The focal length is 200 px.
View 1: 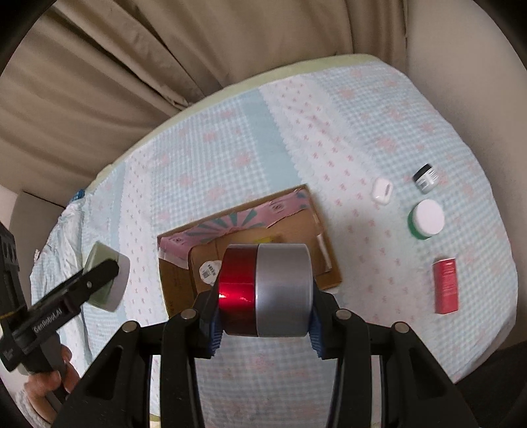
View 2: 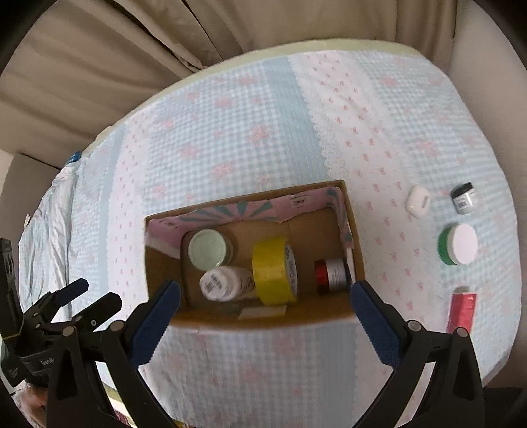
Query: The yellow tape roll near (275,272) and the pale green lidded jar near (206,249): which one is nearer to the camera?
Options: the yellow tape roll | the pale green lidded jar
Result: the yellow tape roll
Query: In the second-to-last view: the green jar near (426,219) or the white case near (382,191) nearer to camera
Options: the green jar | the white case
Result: the green jar
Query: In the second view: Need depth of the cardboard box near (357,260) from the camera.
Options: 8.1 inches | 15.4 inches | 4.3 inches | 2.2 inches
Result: 8.1 inches
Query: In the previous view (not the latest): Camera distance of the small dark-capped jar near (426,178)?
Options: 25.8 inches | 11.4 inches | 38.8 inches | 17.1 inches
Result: 11.4 inches
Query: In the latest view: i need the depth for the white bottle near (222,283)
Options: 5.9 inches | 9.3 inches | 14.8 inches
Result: 9.3 inches
